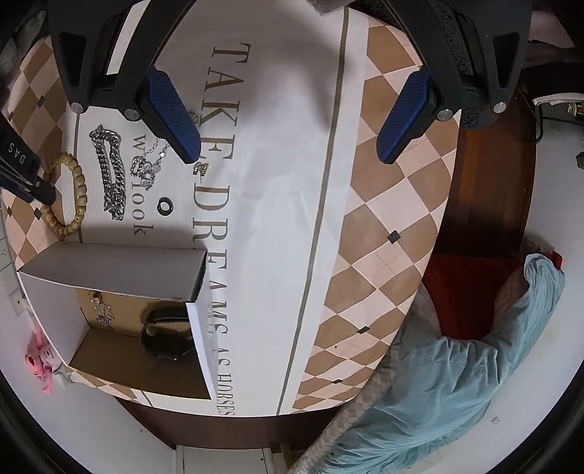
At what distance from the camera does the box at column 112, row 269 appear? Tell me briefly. I'd say 11.8 cm.
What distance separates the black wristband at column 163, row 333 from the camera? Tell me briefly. Roughly 19.0 cm.
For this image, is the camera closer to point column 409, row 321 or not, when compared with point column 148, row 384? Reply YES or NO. NO
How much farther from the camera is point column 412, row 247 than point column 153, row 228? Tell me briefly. by 5.6 cm
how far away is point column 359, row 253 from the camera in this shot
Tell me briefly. Approximately 20.2 cm.
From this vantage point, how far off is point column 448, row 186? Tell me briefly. 19.9 cm, roughly.
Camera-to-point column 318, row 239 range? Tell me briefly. 18.9 cm, roughly.
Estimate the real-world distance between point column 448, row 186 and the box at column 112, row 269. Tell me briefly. Approximately 31.9 cm.
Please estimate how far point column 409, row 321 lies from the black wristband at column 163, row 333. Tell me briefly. About 36.0 cm, straight-line.
